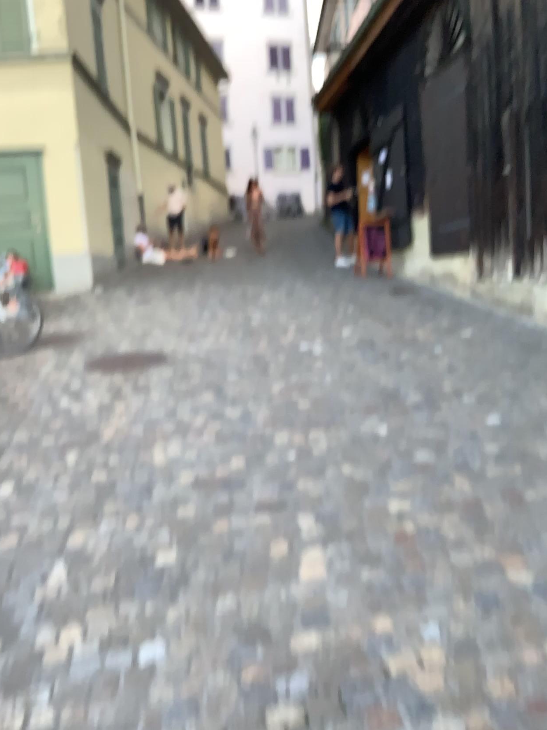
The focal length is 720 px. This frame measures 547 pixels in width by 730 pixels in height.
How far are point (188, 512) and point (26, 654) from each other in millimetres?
1099

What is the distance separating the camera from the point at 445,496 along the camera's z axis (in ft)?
10.8

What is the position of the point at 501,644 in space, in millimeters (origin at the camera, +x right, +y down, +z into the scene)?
(688, 845, 2180)

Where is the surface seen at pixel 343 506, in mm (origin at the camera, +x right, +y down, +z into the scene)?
(316, 642, 3269)

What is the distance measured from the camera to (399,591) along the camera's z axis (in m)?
2.51

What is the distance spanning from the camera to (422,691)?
6.55 ft

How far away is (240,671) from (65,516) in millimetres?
1477

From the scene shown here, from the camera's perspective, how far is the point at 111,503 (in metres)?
3.45

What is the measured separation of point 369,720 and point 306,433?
2497 millimetres

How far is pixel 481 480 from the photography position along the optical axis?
345 cm

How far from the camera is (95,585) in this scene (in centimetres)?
270

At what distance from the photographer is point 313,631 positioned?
91.0 inches

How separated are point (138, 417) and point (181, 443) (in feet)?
2.26

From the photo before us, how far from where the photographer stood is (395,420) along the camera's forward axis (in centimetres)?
448

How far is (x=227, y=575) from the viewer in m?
2.71

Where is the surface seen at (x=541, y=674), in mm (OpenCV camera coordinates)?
(754, 872, 2036)
